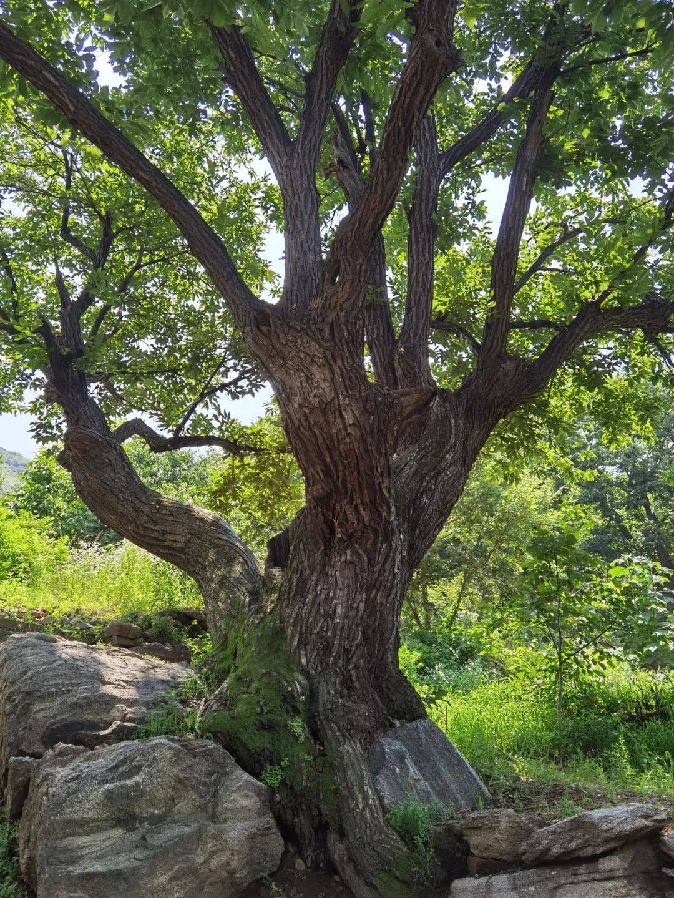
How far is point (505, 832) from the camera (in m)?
2.56
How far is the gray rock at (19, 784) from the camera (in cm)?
307.6
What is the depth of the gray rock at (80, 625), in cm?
666.0
